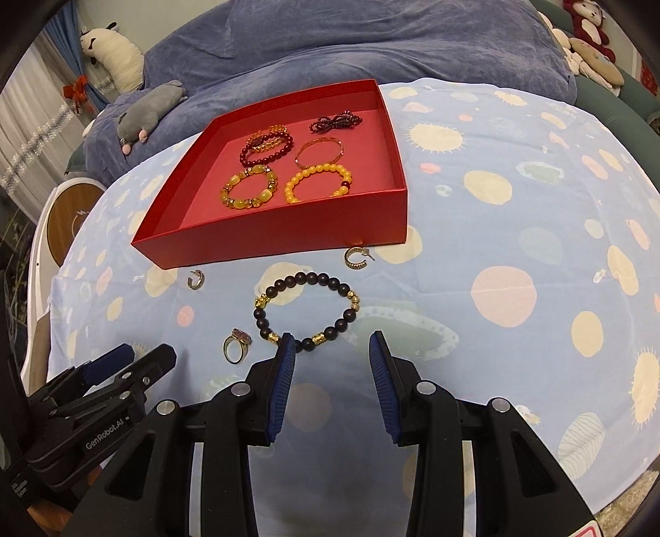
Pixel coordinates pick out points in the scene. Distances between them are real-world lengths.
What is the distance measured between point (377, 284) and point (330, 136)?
208 millimetres

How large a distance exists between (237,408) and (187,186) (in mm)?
288

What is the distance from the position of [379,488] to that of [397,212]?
0.532ft

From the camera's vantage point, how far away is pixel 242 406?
0.231 ft

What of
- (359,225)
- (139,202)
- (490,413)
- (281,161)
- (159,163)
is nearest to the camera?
(490,413)

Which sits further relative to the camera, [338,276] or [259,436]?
[338,276]

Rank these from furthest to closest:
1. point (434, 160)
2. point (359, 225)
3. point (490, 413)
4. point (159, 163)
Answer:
point (159, 163) → point (434, 160) → point (359, 225) → point (490, 413)

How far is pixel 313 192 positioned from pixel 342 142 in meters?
0.088

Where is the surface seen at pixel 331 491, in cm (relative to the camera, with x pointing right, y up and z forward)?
(0.0, -12.0, 10.7)

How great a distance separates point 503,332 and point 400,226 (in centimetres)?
9.6

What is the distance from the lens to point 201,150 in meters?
0.283

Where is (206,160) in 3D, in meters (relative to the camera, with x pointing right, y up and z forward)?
(-0.172, 0.161, 0.295)

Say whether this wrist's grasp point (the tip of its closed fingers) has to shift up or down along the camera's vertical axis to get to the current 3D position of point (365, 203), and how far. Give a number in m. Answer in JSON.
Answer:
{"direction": "up", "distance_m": 0.080}

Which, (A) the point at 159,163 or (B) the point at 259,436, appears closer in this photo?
(B) the point at 259,436

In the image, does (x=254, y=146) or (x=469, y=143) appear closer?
(x=469, y=143)

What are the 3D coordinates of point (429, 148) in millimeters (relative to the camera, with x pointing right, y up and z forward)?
(101, 134, 226)

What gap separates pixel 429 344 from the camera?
0.455 ft

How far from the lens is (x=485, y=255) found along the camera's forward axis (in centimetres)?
15.7

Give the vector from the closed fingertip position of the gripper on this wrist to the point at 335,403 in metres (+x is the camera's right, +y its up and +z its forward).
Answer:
(0.001, -0.035, 0.005)

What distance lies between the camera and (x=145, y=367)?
0.120 meters

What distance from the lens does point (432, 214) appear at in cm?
18.4

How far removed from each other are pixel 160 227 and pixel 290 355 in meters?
0.219

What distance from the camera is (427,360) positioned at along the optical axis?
0.134m

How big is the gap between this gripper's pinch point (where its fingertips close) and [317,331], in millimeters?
32

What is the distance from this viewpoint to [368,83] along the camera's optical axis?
10.16 inches

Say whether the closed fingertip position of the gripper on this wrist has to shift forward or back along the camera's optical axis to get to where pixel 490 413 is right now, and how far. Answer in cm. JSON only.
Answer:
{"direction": "back", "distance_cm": 6.7}

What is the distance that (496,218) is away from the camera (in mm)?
169
